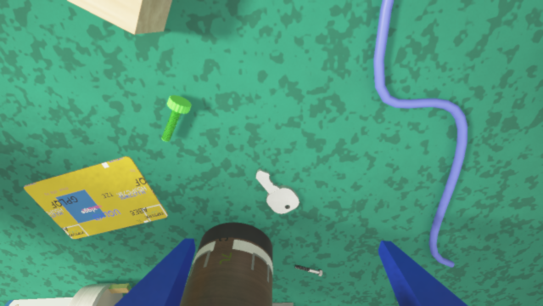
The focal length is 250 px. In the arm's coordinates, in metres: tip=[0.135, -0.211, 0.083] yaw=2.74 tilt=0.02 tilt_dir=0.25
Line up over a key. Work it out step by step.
Key: at (277, 194)
Where the gripper would land: (285, 200)
Error right in the picture ≈ -0.005 m
Error up in the picture ≈ 0.005 m
Picture right, in the arm's axes = (cos(yaw), sin(yaw)) = (cos(2.74), sin(2.74)) = (-0.920, 0.391)
Picture up, in the arm's axes = (-sin(yaw), cos(yaw)) = (-0.391, -0.920)
Move = error right · picture right + error up · picture up = -0.005 · (-0.920, 0.391) + 0.005 · (-0.391, -0.920) = (0.003, -0.007) m
Goal = tip + move = (0.135, -0.211) + (0.003, -0.007) = (0.138, -0.218) m
Distance to move = √(0.003² + (-0.007)²) = 0.008 m
Lined up before the move (within 0.02 m)? 0.008 < 0.02, so yes
